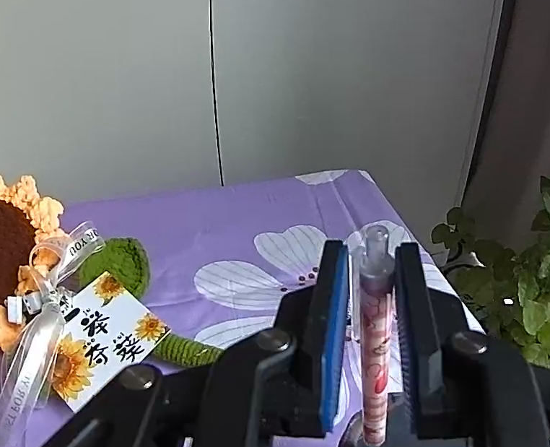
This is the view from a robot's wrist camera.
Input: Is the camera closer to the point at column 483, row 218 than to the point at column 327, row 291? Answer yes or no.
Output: no
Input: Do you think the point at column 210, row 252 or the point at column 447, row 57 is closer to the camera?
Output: point at column 210, row 252
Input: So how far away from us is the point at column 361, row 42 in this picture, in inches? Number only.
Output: 27
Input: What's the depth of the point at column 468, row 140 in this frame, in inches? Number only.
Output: 34
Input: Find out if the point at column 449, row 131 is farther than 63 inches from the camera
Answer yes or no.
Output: no
